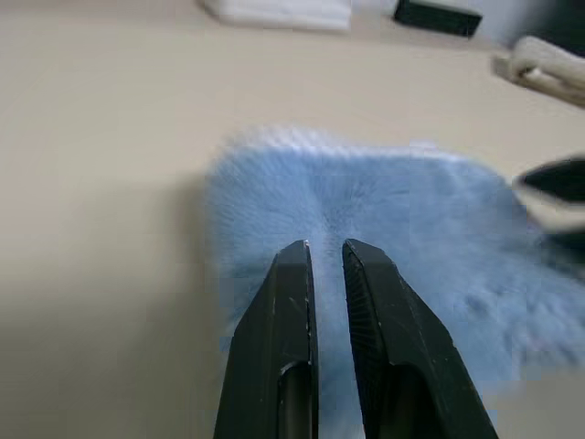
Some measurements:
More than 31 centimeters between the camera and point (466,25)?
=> Yes
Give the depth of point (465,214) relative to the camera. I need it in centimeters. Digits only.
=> 17.7
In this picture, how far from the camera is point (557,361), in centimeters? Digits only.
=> 12.8
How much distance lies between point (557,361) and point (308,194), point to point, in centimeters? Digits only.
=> 10.9
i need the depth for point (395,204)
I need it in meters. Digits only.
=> 0.156
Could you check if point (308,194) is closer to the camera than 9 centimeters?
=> No
